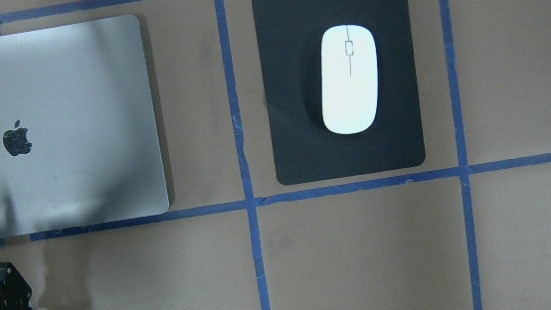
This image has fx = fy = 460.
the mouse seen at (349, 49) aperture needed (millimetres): 57
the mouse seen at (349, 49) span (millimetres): 109
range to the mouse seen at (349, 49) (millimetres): 470
